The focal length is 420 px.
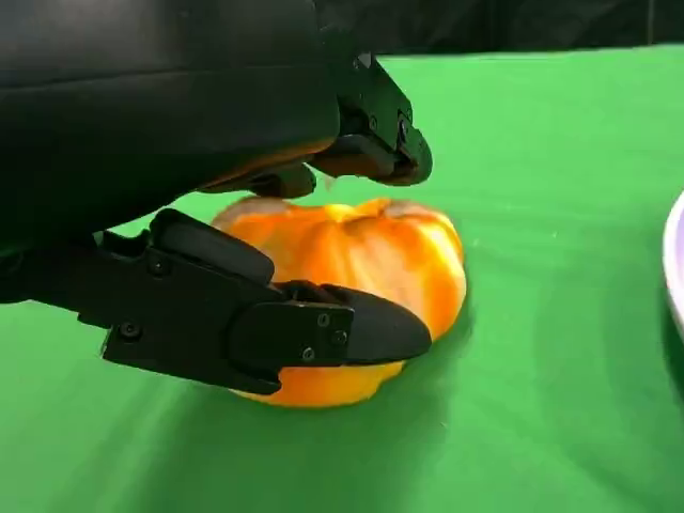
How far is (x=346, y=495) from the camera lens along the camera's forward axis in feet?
0.376

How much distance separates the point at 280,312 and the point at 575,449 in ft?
0.288

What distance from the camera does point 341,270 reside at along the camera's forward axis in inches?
5.03

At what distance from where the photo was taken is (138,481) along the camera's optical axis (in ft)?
0.426

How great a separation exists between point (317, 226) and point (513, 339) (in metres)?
0.077

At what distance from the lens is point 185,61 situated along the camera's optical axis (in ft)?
0.206

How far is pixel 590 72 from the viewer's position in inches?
12.30

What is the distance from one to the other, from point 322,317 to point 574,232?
13.3 centimetres

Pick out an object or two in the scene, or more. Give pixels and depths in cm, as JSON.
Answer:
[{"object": "bread", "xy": [364, 266], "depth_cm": 13.1}]

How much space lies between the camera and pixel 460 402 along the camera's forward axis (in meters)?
0.129

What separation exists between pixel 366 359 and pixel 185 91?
0.074 m

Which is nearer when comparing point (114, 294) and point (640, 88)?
point (114, 294)

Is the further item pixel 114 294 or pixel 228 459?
pixel 228 459

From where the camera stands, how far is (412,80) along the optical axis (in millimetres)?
380

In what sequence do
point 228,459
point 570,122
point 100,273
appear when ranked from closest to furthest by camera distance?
point 100,273 < point 228,459 < point 570,122

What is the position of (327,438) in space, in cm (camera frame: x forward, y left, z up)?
(12.9, 0.6, -5.6)

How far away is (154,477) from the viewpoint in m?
0.130

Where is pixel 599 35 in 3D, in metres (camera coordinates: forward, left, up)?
(0.664, -0.401, 0.357)
